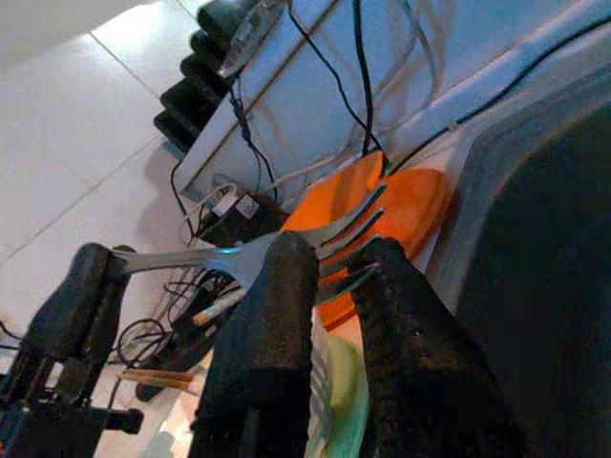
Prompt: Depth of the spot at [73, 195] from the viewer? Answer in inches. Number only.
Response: 30.7

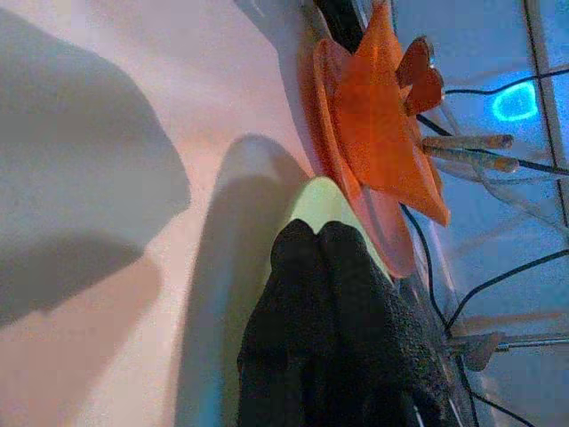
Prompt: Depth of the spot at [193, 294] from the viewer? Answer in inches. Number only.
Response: 4.3

